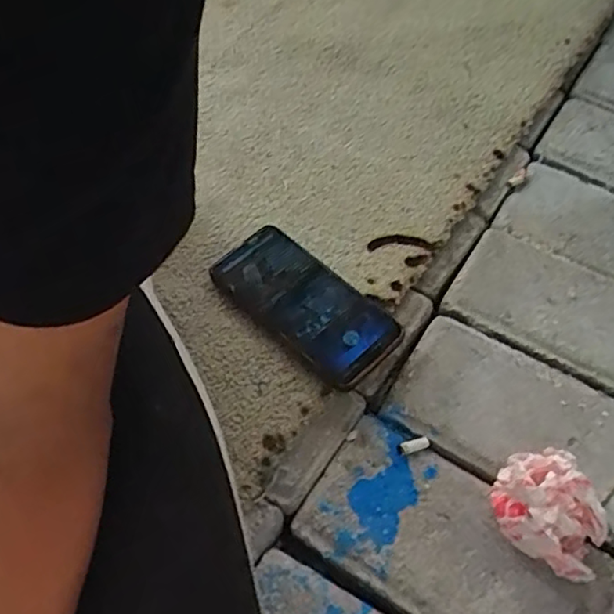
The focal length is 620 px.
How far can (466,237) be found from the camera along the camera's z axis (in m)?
0.584

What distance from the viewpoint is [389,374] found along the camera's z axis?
506mm

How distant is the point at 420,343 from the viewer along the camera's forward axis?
1.706 feet

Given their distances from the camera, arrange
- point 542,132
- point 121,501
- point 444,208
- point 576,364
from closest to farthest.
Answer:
point 121,501 → point 576,364 → point 444,208 → point 542,132

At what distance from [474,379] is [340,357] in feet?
0.363

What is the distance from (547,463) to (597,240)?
0.857 ft

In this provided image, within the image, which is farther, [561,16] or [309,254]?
[561,16]

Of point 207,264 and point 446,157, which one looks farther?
point 446,157

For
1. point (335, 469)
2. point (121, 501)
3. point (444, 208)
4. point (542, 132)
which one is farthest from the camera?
point (542, 132)

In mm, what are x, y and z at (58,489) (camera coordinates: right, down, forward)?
(-113, 83, 283)

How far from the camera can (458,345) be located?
51.6 cm

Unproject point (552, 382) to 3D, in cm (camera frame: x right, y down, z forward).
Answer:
(19.9, 6.1, 50.4)

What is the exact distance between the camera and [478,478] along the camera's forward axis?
1.503ft

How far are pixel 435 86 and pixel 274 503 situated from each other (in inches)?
19.52

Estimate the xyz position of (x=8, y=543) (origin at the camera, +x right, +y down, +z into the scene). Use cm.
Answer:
(-12.9, 10.2, 26.9)

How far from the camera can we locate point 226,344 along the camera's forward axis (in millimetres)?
500

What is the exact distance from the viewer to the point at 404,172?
0.615 metres

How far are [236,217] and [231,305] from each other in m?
0.103

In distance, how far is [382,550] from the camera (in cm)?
42.6

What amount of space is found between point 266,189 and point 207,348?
18.4cm

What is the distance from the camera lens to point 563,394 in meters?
0.496

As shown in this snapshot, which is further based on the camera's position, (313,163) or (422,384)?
(313,163)

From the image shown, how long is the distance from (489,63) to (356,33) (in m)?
0.164
